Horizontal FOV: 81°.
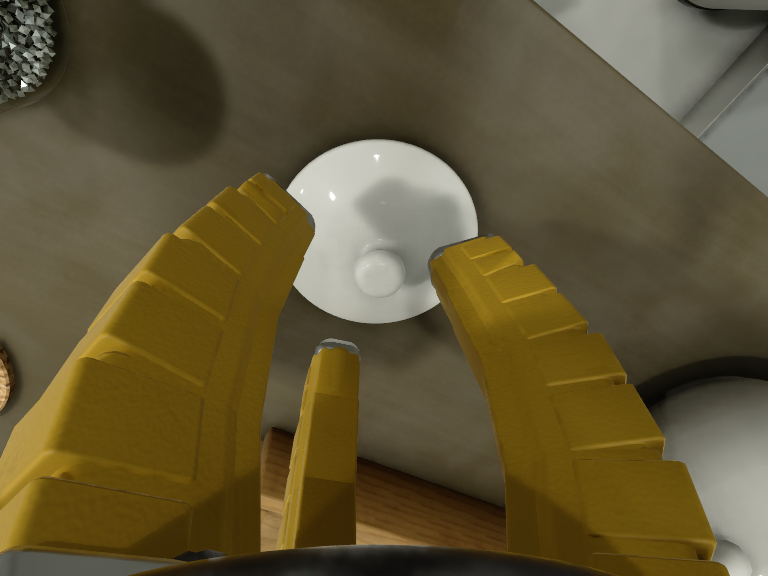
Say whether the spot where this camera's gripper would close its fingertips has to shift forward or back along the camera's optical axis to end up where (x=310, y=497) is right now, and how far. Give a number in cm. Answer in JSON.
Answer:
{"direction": "back", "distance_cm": 2.9}

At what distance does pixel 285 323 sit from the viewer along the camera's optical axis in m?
0.225

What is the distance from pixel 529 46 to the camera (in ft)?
0.533

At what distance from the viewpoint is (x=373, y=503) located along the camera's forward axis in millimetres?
261

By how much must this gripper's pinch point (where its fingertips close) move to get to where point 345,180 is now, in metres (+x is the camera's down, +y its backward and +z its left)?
(-0.042, -0.035, 0.007)

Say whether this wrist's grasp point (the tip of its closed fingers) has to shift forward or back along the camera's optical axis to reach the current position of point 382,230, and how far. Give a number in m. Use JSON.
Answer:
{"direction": "forward", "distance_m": 0.040}

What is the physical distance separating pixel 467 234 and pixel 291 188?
0.243 feet

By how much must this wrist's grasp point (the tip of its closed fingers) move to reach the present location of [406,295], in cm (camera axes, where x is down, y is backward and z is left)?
(0.2, -6.0, -1.7)

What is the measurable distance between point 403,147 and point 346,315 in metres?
0.080

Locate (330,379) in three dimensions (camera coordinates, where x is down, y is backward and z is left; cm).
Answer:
(2.8, -13.6, 1.6)

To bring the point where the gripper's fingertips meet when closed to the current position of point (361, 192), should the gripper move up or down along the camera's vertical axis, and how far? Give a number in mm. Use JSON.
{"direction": "up", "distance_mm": 37}

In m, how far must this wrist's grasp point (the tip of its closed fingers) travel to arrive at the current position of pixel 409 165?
0.062

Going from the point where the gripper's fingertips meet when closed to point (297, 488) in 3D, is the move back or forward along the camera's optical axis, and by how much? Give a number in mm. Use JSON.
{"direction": "back", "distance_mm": 23}

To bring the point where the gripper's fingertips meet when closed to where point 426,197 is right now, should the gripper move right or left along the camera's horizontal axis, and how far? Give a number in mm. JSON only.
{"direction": "right", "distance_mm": 24}

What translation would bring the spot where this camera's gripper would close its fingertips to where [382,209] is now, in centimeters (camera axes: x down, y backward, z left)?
(-3.1, -3.7, -0.7)

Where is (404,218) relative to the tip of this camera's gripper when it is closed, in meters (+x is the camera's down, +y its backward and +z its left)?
(-0.028, -0.039, -0.015)

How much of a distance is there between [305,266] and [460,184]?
7.2 centimetres

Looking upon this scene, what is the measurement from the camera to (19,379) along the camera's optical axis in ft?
0.777

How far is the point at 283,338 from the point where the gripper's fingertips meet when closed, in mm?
107

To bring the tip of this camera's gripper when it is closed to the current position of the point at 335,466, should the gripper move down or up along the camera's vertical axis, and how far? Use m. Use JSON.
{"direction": "down", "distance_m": 0.044}
